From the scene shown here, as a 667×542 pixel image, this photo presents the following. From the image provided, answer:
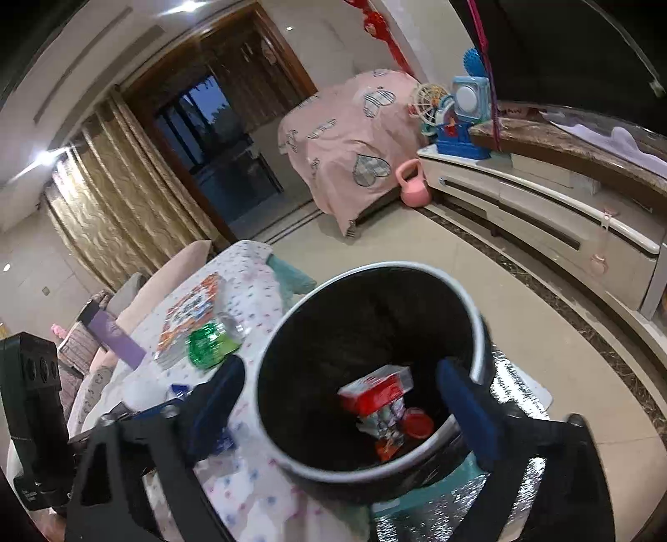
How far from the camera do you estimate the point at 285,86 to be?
2604 mm

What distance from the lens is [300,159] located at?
66.59 inches

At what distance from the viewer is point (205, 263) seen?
6.199 feet

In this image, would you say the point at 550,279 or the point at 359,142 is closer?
the point at 550,279

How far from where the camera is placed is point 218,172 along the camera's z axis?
121.84 inches

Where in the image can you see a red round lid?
[417, 422]

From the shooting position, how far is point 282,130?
175.5cm

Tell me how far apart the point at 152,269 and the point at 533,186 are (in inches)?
113.53

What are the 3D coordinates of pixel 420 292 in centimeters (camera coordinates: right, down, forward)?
(7.9, 0.6, 23.8)

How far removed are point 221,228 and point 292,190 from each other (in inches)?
50.69

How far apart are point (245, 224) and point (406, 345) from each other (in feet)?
10.212

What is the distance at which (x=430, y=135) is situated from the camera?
1.098 m

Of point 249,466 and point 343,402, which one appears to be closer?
point 249,466

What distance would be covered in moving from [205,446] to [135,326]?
1.730 meters

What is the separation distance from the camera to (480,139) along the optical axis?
2.132 feet

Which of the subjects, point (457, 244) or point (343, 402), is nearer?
point (343, 402)

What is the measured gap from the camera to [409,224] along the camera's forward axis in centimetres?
127.0

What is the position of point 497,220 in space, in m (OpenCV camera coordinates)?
(0.592, -0.244, 0.806)
